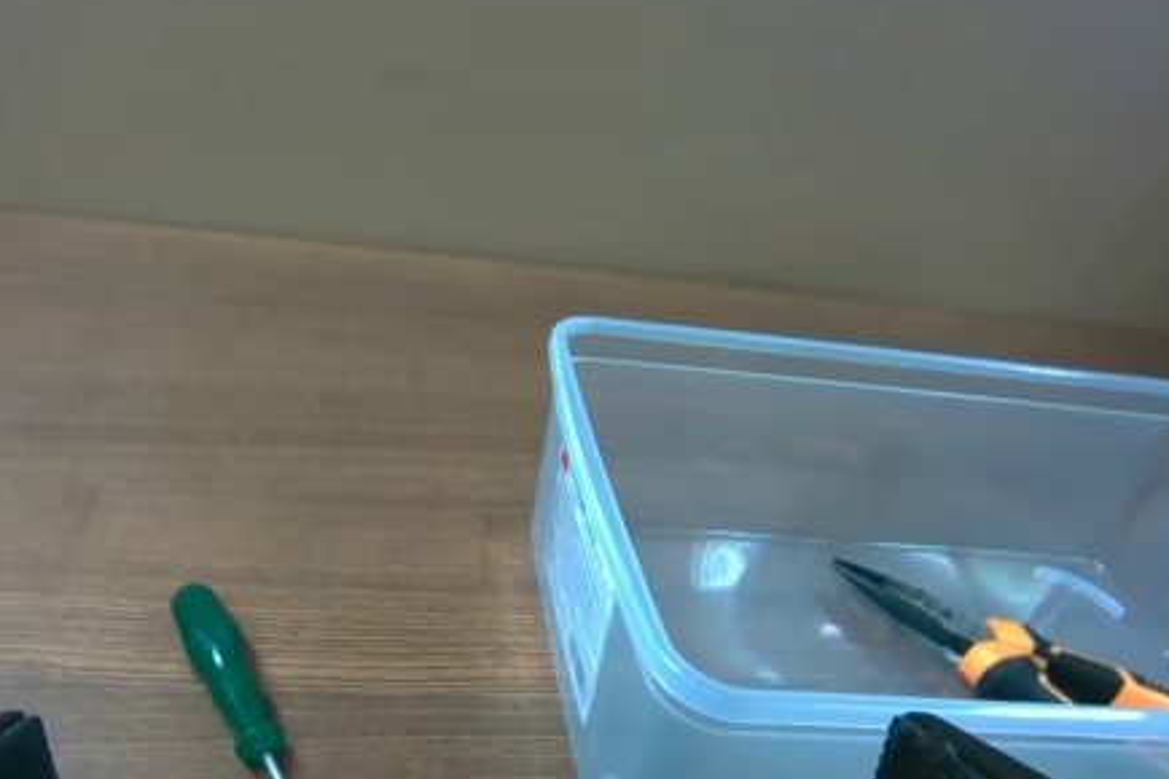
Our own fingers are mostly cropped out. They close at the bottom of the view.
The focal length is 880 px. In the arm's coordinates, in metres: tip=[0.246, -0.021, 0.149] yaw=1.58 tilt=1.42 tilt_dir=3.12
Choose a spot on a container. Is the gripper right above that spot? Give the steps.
Container: at (1052, 490)
Spot straight below the gripper: below the picture
Offset right in the picture: about 0.290 m
Offset up in the picture: about 0.259 m
Picture right, in the arm's axes = (cos(yaw), sin(yaw)) = (cos(1.58), sin(1.58)) = (-0.009, 1.000)
Picture up, in the arm's axes = (-sin(yaw), cos(yaw)) = (-1.000, -0.009)
Move = offset right * picture right + offset up * picture up = 0.290 * (-0.009, 1.000) + 0.259 * (-1.000, -0.009) = (-0.262, 0.288) m
New position = tip + move = (0.246, -0.021) + (-0.262, 0.288) = (-0.016, 0.267) m
Length of the move = sqrt((-0.262)^2 + 0.288^2) = 0.389 m
Lined up (within 0.02 m)? 0.389 >= 0.02, so no
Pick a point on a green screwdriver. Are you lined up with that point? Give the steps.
Green screwdriver: at (216, 646)
Spot straight below the gripper: below the picture
Offset right in the picture: about -0.062 m
Offset up in the picture: about 0.139 m
Picture right, in the arm's axes = (cos(yaw), sin(yaw)) = (cos(1.58), sin(1.58)) = (-0.009, 1.000)
Picture up, in the arm's axes = (-sin(yaw), cos(yaw)) = (-1.000, -0.009)
Move = offset right * picture right + offset up * picture up = -0.062 * (-0.009, 1.000) + 0.139 * (-1.000, -0.009) = (-0.138, -0.063) m
New position = tip + move = (0.246, -0.021) + (-0.138, -0.063) = (0.108, -0.084) m
Length of the move = sqrt((-0.138)^2 + (-0.063)^2) = 0.152 m
Lined up (within 0.02 m)? 0.152 >= 0.02, so no
